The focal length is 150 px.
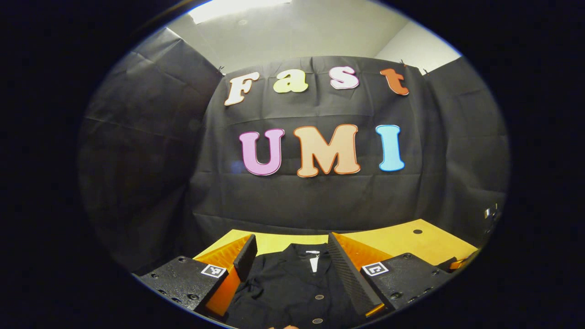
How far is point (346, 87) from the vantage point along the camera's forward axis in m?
0.690

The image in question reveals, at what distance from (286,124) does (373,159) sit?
51.1cm

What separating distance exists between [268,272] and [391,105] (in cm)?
103.9

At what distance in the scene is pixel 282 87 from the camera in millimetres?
791

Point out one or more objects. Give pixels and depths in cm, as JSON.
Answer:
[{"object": "wall", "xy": [320, 196], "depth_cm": 71.7}]

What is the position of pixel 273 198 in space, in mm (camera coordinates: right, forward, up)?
(-103, 761, -197)

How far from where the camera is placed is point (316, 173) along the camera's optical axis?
0.719 meters

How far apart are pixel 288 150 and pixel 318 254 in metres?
0.575

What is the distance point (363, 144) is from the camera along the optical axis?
0.670m

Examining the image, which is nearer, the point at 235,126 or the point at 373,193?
the point at 373,193

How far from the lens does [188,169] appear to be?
0.776 m

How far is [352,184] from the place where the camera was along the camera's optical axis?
688 millimetres

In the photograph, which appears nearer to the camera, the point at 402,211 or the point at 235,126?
the point at 402,211

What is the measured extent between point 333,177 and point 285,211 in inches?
12.89

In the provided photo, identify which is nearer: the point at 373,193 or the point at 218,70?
the point at 373,193

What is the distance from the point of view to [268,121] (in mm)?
795

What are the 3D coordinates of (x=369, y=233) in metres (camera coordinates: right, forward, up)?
(0.358, 0.536, -0.355)

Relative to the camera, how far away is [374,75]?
0.632 metres
